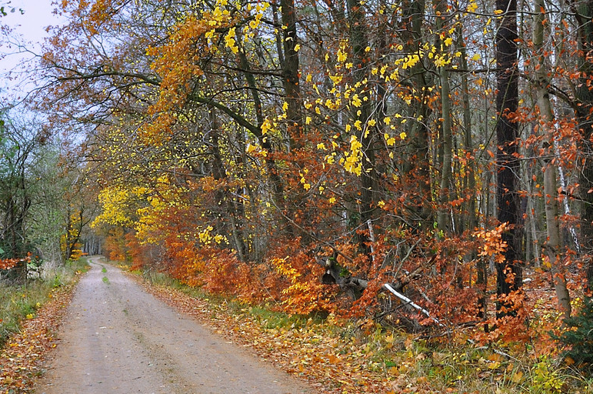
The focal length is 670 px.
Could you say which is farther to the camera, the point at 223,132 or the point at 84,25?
the point at 223,132

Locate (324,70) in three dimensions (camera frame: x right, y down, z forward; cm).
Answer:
(54, -267, 1449)

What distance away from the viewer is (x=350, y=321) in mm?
12398

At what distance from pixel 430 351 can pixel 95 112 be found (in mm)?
11707

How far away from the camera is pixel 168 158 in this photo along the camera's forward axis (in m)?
22.9

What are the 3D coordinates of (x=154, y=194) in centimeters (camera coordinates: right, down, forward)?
(-543, -10, 2515)

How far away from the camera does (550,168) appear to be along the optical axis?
9363mm

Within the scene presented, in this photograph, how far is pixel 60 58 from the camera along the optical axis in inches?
684

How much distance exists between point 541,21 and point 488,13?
70 cm

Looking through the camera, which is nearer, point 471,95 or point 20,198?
point 471,95

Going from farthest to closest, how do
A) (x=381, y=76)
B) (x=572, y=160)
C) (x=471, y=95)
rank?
(x=471, y=95) > (x=381, y=76) > (x=572, y=160)

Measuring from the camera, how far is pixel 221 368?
10.5 metres

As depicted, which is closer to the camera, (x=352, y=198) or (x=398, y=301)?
(x=398, y=301)

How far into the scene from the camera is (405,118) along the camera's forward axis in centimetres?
1246

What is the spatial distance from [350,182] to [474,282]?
131 inches

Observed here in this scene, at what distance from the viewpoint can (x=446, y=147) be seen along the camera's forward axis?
12.0 meters

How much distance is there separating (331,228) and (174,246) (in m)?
14.0

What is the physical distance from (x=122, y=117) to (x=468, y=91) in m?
9.81

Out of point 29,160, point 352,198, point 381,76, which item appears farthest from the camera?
point 29,160

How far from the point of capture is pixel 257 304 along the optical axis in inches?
692

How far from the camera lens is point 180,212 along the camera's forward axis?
26966mm

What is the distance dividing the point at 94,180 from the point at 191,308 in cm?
740

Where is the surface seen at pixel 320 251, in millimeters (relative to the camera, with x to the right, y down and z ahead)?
(462, 1171, 14638)
